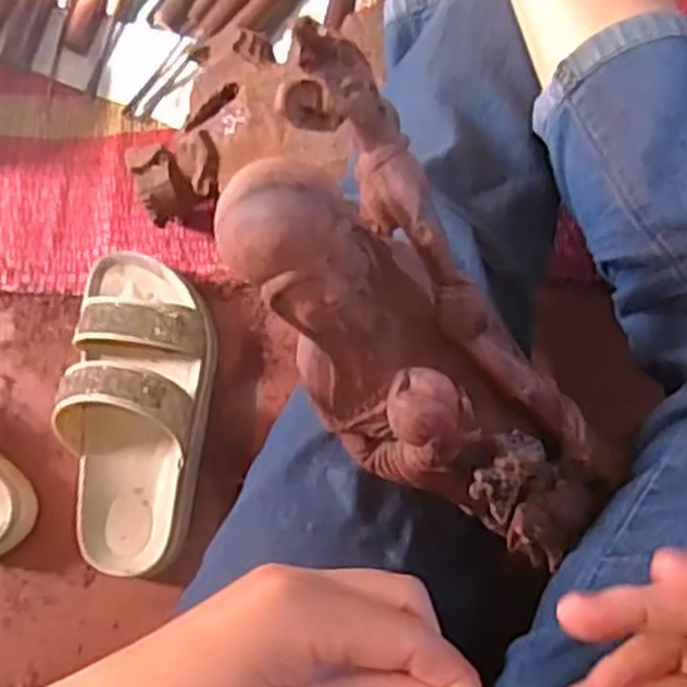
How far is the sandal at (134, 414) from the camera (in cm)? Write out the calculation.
Opposite edges: (157, 260), (102, 575)
Physical span ≈ 22.4 cm
Apparent span = √((157 - 102)² + (575 - 260)²) = 320 px
Focal length ≈ 840 px
Depth = focal length × physical span / apparent span = 840 × 22.4 / 320 = 58.8 cm
